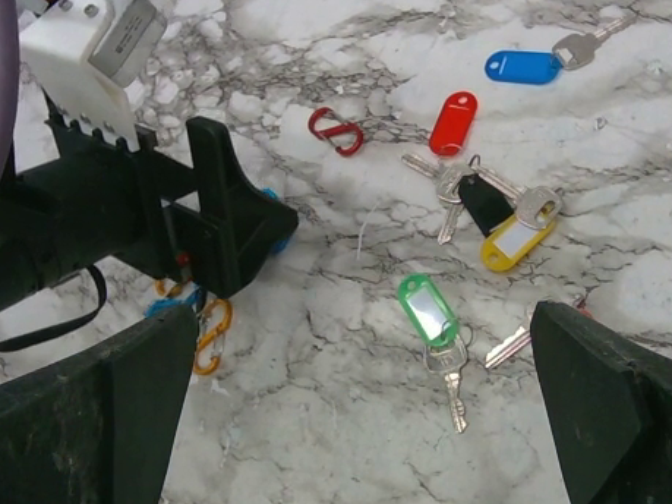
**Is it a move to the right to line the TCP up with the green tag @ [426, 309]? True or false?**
True

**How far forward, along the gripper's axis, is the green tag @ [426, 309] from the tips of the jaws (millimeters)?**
101 mm

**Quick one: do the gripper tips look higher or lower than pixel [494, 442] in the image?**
Higher

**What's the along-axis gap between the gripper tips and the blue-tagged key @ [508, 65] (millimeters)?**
240 mm

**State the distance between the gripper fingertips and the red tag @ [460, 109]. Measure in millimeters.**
249 mm

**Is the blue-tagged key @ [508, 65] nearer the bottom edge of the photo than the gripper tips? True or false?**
False

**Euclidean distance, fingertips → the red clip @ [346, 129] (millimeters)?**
268 mm

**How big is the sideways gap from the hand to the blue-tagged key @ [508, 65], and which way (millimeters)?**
87 mm right

